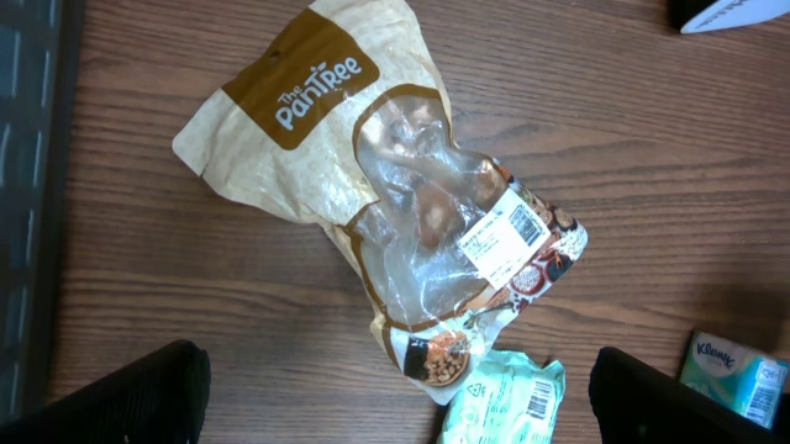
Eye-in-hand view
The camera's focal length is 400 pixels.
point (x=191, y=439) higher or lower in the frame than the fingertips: lower
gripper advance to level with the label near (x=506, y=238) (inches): 5.3
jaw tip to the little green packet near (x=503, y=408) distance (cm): 19.6
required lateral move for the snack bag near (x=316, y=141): left
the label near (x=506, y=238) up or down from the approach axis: down
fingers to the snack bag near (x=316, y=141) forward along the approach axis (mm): 126
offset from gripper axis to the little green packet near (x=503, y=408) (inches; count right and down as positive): +2.7, +5.9
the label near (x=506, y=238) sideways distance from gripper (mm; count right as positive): +64
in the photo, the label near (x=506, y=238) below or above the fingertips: above
